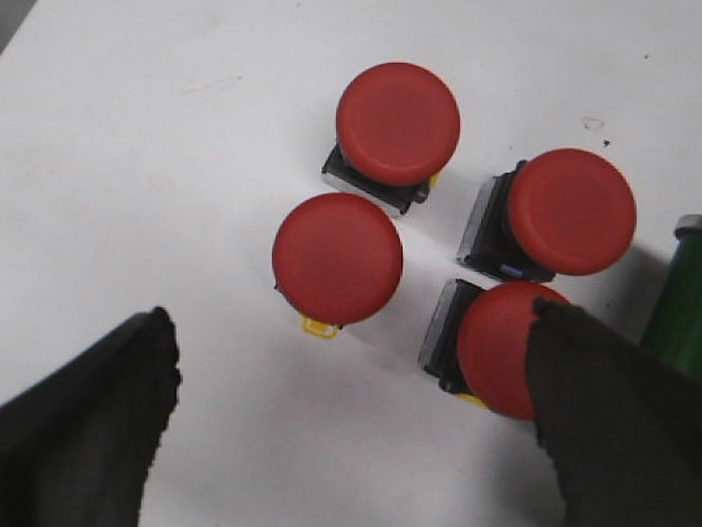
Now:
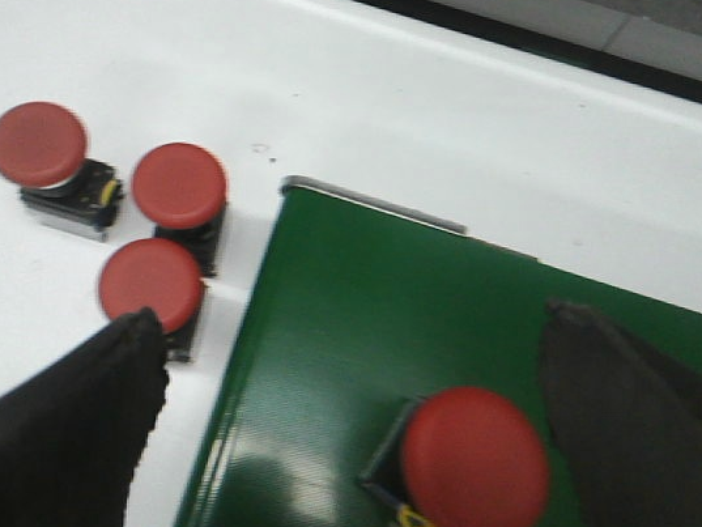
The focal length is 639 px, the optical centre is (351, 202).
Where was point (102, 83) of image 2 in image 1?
[407, 5]
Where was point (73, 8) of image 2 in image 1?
out of view
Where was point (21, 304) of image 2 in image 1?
hidden
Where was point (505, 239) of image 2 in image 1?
out of view
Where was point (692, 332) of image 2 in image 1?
out of view
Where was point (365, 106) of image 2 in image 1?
out of view
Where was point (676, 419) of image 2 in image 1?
on the gripper
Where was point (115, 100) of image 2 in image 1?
[421, 31]
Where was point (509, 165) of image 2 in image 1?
out of view
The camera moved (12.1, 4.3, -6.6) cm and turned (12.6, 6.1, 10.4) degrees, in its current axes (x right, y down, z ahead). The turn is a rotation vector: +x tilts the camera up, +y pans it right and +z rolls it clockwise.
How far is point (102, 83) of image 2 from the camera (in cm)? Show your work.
Match in image 1: (407, 5)
Lens distortion: small
Without the rotation = (407, 5) rotated by (-12.6, -6.1, -10.4) degrees = (316, 150)
Shift in x = 316 − 102 = 214 px
Pixels from centre = 316 − 351 = -35 px
Depth = (focal length × move right − pixels from centre × move ahead) / shift = (639 × 12.1 − (-35) × (-6.6)) / 214 = (7731.9 − 231) / 214 = 7500.9 / 214 = 35.1 cm
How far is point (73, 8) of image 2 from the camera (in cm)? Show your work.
Match in image 1: out of view, so can't triangulate
Depth by eye ≈ 37.0 cm
